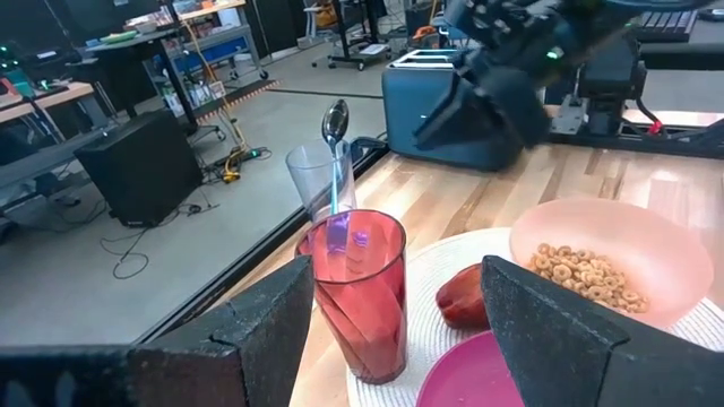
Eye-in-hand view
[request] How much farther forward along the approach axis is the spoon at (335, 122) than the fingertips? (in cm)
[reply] roughly 41.2 cm
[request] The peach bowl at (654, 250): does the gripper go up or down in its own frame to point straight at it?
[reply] down
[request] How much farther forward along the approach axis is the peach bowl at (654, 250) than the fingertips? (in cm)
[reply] roughly 25.5 cm
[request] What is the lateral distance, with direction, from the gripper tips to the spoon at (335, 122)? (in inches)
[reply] 2.1 in to the left
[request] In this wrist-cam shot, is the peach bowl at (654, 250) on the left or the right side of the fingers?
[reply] right
